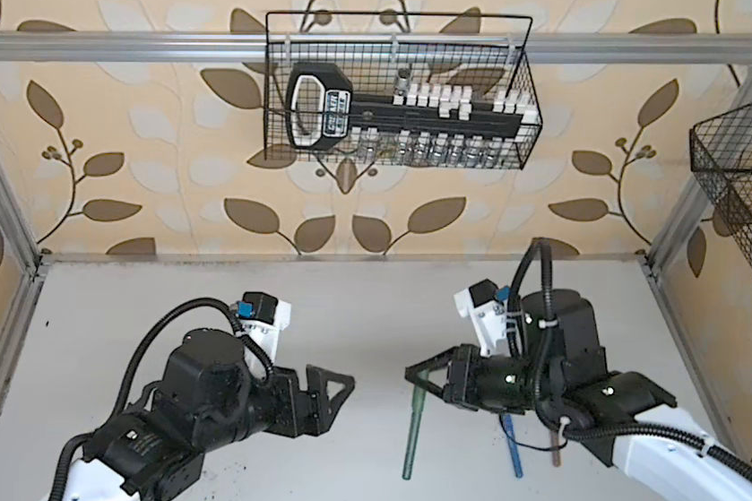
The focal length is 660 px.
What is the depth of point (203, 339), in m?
0.582
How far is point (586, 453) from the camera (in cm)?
61.3
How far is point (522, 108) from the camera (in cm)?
83.4
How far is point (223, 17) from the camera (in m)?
0.916
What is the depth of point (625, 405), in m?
0.582
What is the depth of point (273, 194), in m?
1.146
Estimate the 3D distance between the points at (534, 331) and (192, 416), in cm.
33.5
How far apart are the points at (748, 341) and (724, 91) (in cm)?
38.2
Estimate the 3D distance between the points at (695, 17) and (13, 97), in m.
0.997
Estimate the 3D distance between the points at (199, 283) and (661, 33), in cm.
81.8
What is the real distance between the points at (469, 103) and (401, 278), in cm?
43.5
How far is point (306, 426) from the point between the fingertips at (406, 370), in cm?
18.8
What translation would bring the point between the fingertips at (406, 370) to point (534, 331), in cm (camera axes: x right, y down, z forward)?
9.8, -5.0, -16.8
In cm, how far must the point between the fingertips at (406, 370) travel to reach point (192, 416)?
32.7
